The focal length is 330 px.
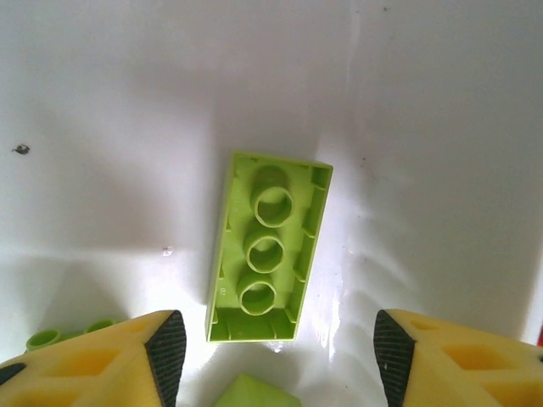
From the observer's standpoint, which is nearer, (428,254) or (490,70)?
(490,70)

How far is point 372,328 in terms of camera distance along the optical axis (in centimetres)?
12.2

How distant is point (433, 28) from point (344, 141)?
3.9 centimetres

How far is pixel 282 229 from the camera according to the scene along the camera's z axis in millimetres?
107

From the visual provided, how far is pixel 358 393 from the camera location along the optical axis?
13.7 cm

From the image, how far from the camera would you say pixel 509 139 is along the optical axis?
0.069m

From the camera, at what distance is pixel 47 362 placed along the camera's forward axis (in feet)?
0.210

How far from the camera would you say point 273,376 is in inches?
5.31

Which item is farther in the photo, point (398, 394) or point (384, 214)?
point (384, 214)

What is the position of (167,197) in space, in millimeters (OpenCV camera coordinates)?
(-34, -2, 104)

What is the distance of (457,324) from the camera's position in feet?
0.278

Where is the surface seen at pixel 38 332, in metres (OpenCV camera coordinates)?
(-0.076, 0.041, 0.105)

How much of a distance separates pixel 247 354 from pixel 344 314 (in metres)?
0.041

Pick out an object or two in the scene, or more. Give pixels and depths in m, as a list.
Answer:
- upturned light-green brick (267,246): 0.109 m

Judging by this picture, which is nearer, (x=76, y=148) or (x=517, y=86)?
(x=517, y=86)

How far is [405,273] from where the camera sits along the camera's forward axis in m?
0.102

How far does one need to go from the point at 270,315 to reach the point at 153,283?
4.2 centimetres

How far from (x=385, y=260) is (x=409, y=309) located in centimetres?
1.8
